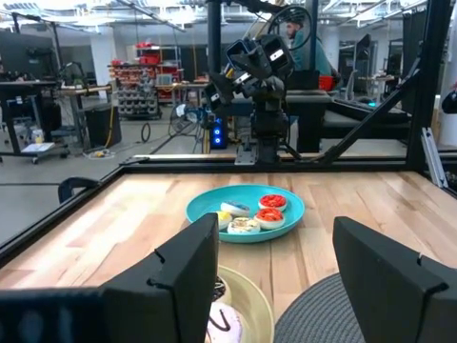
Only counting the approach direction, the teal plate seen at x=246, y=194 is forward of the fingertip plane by 0.41 meters.
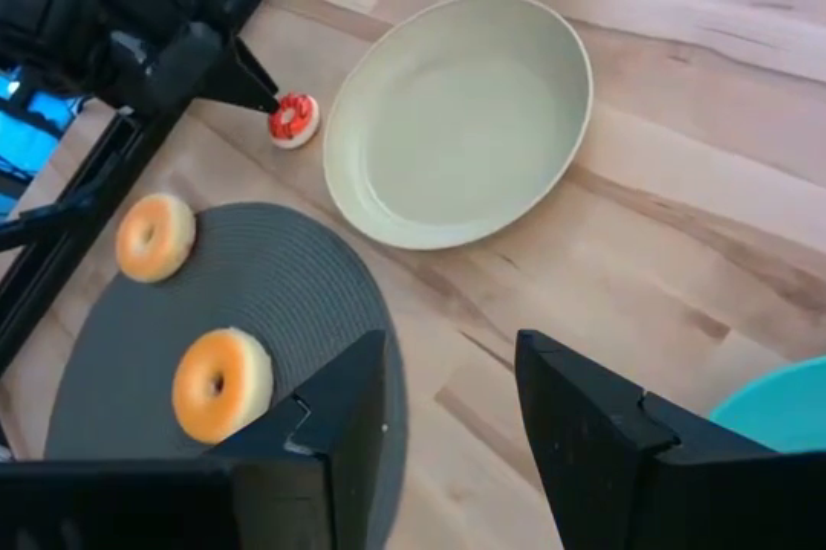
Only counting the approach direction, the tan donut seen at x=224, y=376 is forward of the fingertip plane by 0.21 meters.
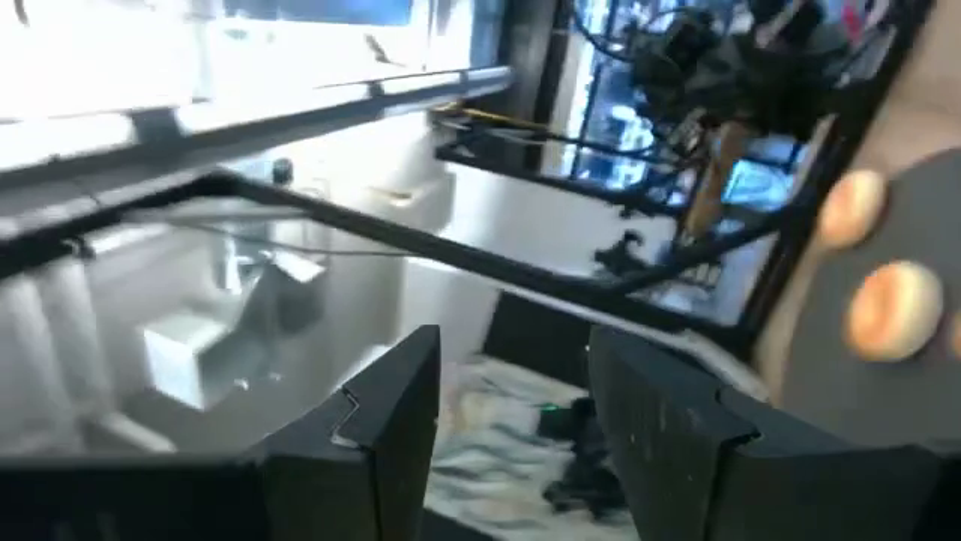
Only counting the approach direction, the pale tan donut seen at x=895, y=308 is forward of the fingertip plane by 0.25 meters.
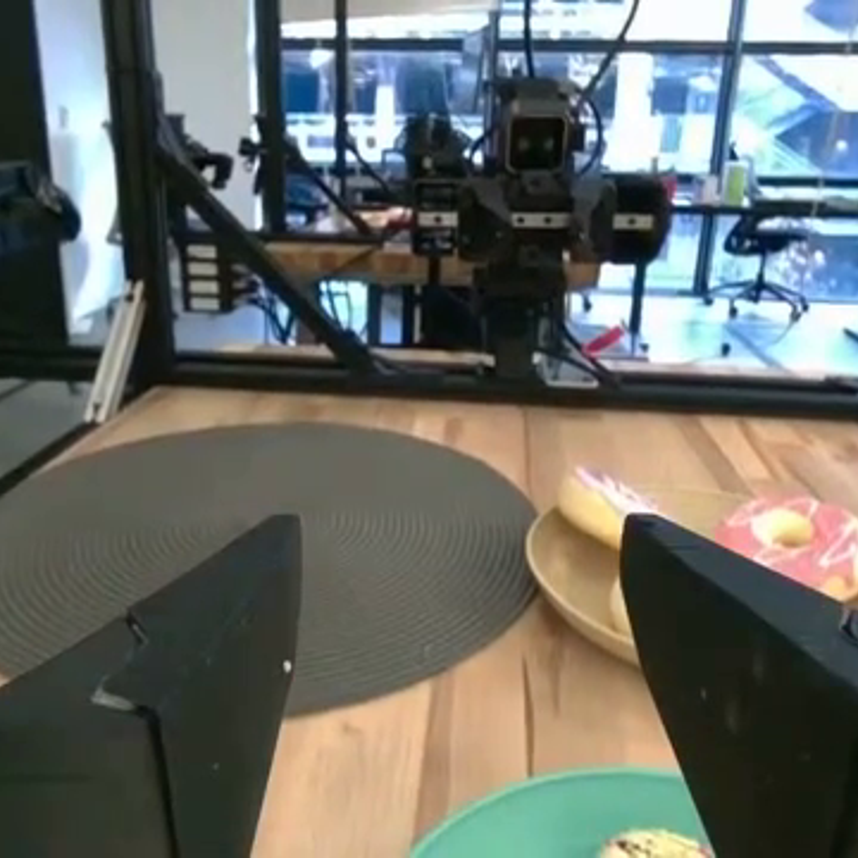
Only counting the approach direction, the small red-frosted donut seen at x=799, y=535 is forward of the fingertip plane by 0.29 meters.
